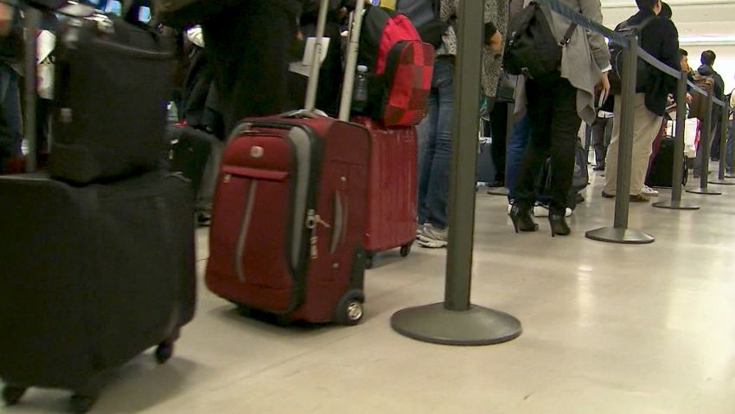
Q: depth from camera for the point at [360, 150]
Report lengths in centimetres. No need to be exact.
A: 327 centimetres.
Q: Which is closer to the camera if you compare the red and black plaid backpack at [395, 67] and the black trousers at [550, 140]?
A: The red and black plaid backpack.
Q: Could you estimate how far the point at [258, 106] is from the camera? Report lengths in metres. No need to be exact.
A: 3.39 metres.
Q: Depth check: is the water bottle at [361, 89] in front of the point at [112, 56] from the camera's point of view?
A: Nope.
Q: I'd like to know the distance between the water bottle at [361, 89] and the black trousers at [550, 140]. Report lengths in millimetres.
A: 1308 millimetres.
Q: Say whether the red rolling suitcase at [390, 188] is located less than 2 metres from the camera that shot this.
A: Nope.
